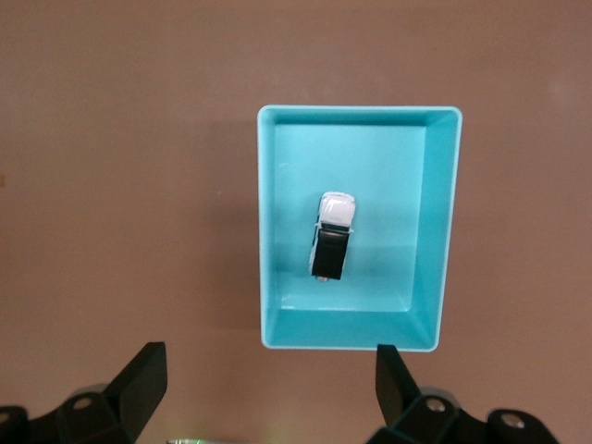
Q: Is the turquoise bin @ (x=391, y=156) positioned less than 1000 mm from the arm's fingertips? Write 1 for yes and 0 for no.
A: 1
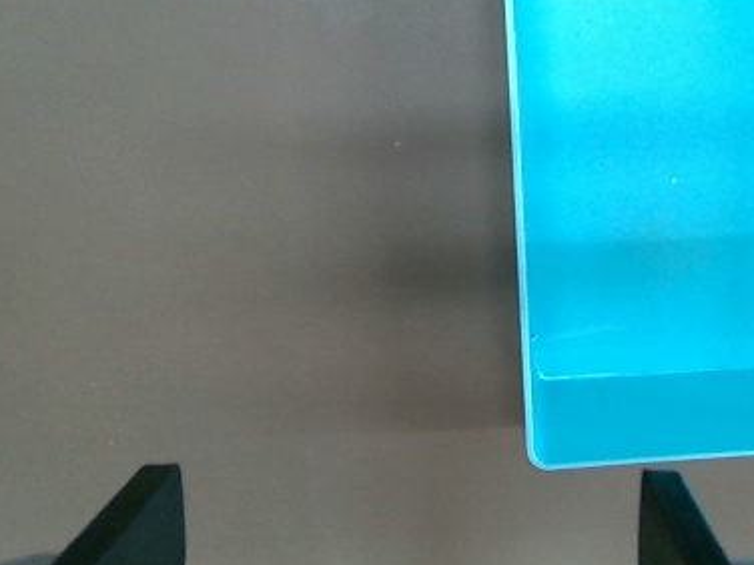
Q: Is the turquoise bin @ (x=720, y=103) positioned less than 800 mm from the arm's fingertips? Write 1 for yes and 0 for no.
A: 1
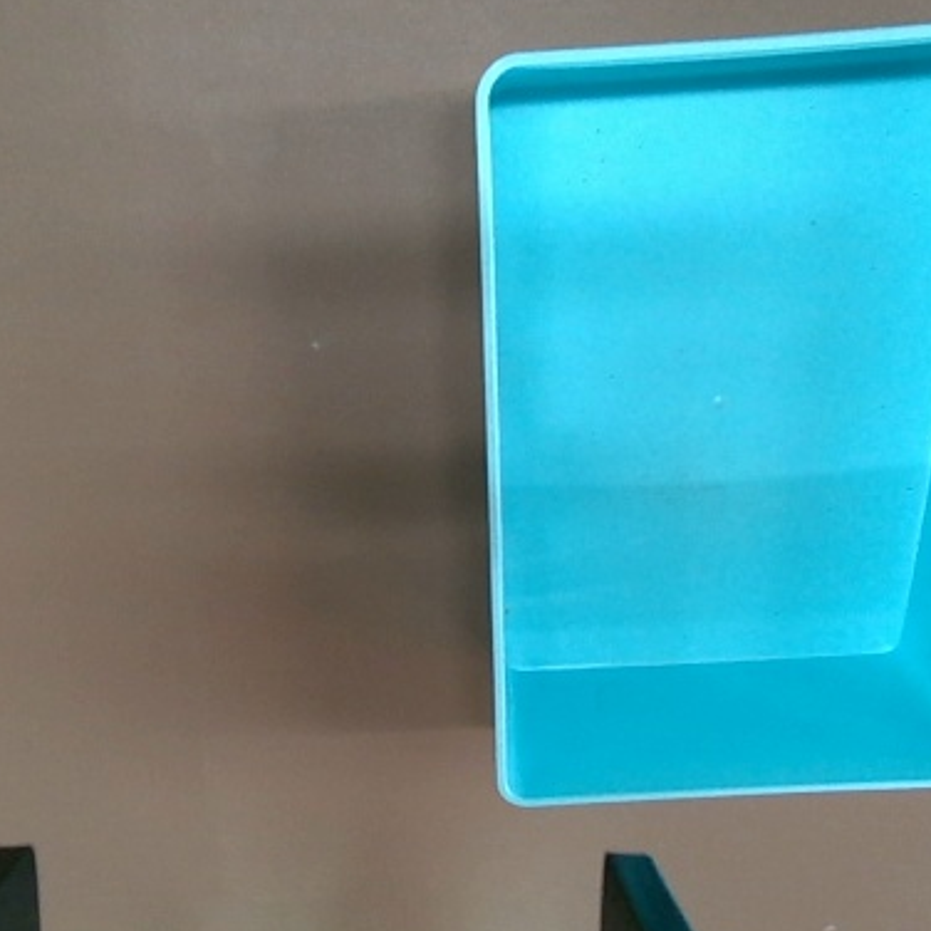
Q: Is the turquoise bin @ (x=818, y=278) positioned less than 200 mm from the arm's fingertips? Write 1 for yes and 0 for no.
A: 0
